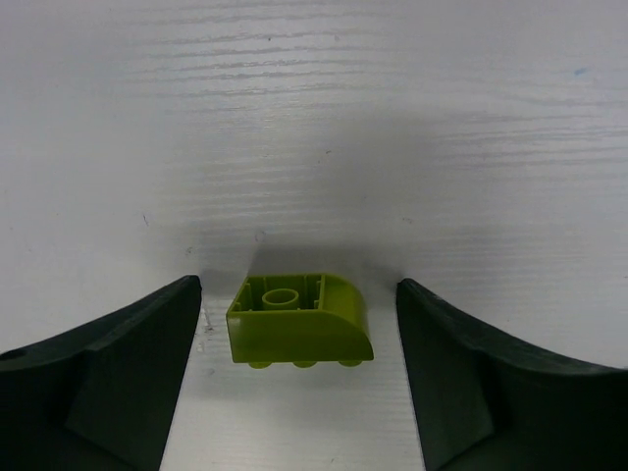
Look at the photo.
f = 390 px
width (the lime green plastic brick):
4.7 centimetres
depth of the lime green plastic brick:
12.2 centimetres
